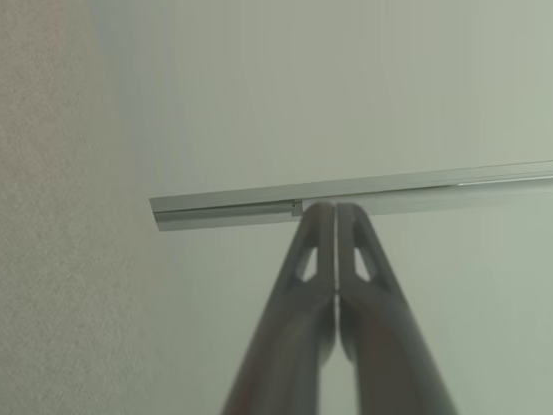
Find the depth of the spot at pixel column 270, row 111. In millimeters, please. Answer: 722
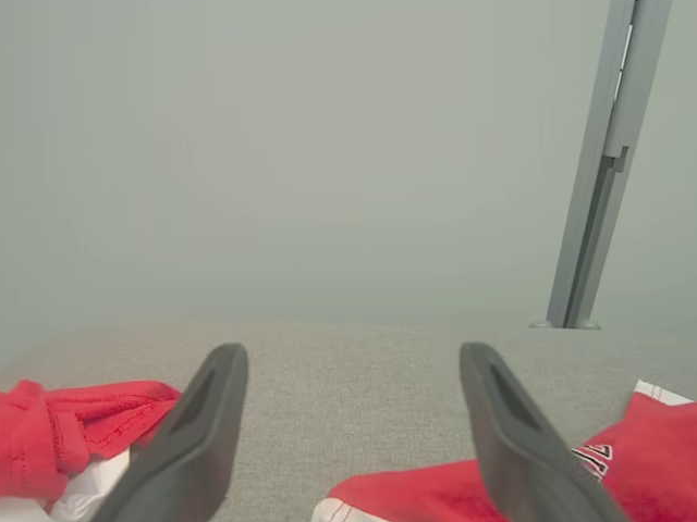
Find the depth of the spot at pixel column 12, row 88. In millimeters, please. Answer: 721
